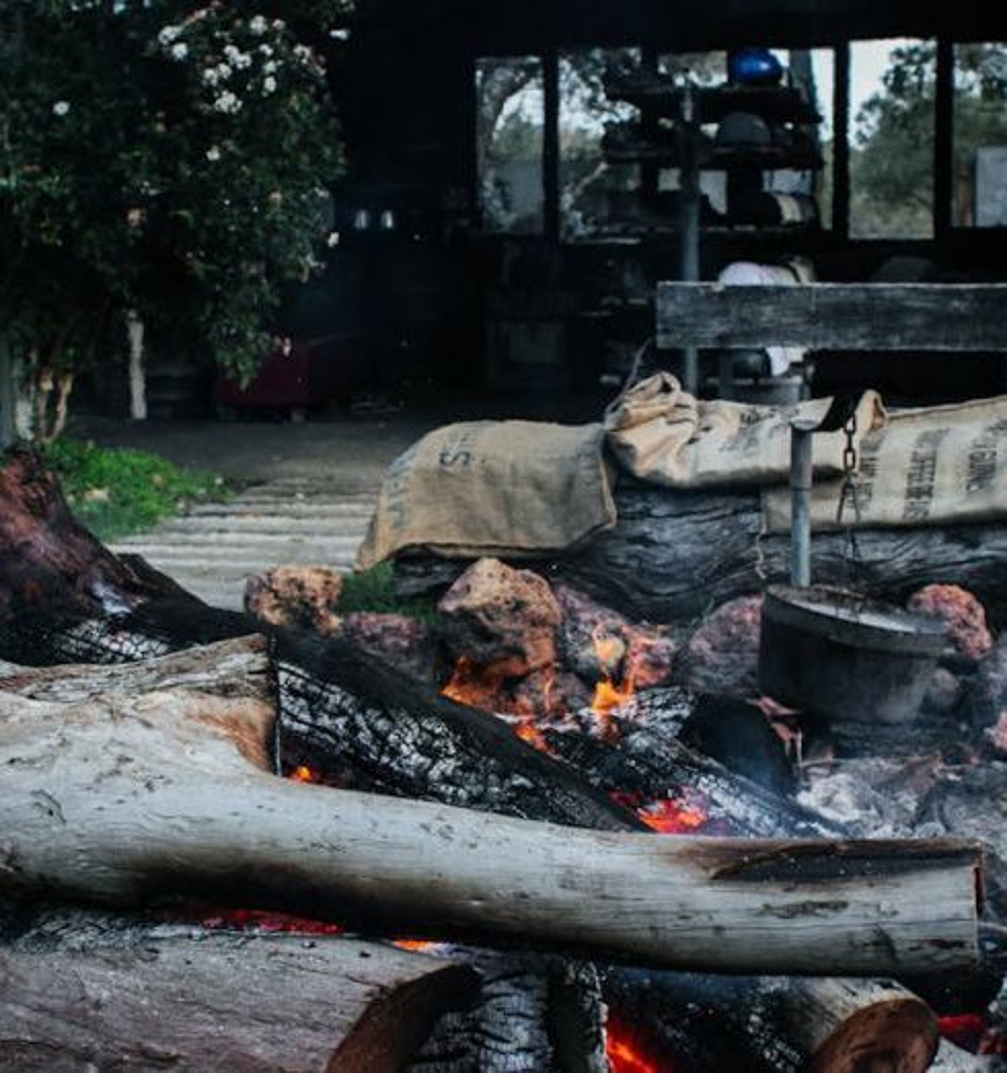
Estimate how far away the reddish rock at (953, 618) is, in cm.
621.9
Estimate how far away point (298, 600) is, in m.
6.715
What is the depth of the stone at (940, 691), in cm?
600.8
